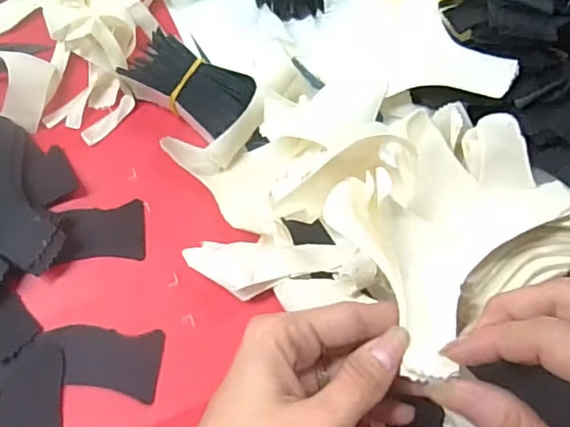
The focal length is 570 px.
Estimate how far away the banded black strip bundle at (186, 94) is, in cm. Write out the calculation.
Opposite edges: (142, 52), (241, 117)
Actual size: about 7.3 cm
Size in the image = sqrt((241 - 142)^2 + (117 - 52)^2) = 118 px
Depth = focal length * actual size / size in the image = 570 * 7.3 / 118 = 35.3 cm
